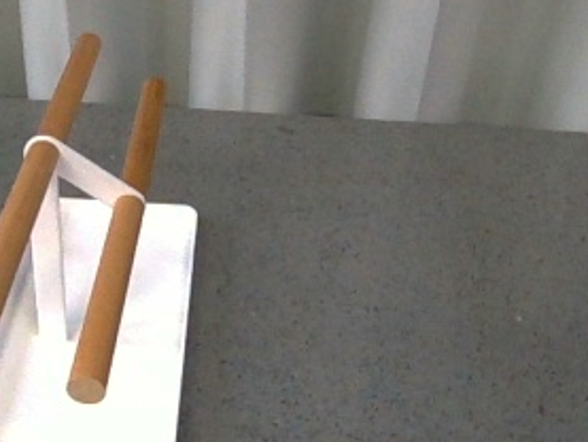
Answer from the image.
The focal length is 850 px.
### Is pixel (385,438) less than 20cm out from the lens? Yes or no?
no

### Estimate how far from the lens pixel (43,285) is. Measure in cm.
45.0cm

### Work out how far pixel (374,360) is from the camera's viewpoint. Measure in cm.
49.8cm

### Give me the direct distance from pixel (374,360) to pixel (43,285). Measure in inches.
7.5in

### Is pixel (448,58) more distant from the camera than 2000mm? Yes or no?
no

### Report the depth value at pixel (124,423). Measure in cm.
43.8cm

